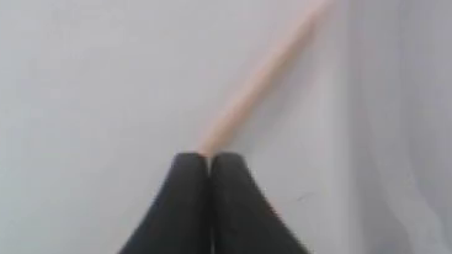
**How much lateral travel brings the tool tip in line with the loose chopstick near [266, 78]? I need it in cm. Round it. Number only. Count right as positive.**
3

